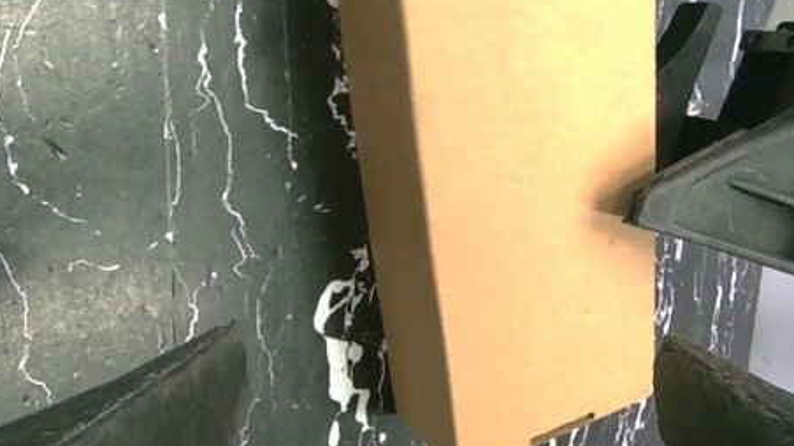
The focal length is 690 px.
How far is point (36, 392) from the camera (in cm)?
17.6
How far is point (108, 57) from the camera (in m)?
0.18
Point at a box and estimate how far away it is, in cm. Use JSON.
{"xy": [499, 34], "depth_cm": 20.5}
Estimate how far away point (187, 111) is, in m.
0.19
